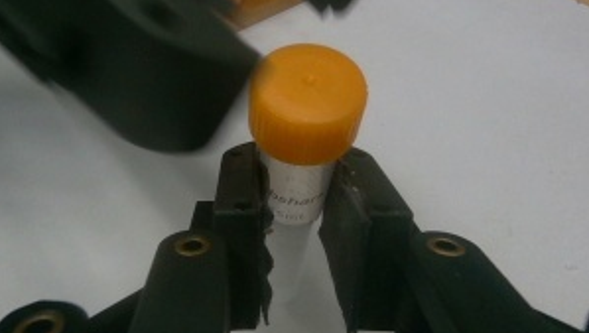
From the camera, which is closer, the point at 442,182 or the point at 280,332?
the point at 280,332

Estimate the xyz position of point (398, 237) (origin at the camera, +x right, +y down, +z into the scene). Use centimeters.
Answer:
(1.8, 1.2, 7.6)

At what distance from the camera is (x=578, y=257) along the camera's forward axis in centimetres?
23.7

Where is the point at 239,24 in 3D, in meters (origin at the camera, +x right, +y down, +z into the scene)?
(-0.041, -0.105, 0.311)

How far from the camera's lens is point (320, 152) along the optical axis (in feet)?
0.209

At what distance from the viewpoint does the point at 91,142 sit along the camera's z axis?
24.5cm

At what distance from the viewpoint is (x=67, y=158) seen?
9.32 inches

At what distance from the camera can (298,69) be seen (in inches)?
2.41

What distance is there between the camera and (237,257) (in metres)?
0.075

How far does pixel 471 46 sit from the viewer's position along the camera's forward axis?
335mm

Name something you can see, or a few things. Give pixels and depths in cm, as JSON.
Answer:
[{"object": "orange-capped tube", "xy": [306, 133], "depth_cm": 5.9}]

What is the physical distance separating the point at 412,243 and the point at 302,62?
0.036 meters

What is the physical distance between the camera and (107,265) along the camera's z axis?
0.204m

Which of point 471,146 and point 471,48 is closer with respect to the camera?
point 471,146

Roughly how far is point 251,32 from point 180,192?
0.147 meters

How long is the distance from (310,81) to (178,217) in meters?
0.179

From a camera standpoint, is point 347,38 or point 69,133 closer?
point 69,133
